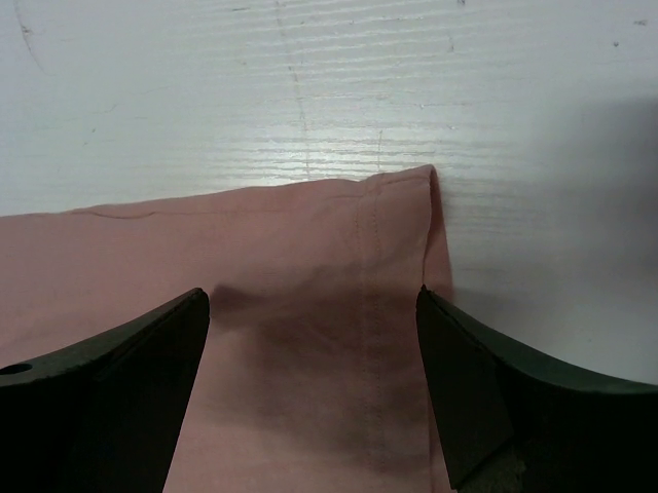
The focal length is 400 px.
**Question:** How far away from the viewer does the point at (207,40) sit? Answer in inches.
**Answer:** That's 6.7 in.

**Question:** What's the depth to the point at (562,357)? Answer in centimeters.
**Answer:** The depth is 15.9 cm.

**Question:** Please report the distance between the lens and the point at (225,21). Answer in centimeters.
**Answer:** It's 16.8 cm away.

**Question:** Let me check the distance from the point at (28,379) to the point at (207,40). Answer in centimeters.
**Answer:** 15.3 cm or so.

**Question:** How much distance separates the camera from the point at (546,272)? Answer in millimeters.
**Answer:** Somewhere near 157 mm.

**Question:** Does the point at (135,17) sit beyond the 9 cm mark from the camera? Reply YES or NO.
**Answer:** YES

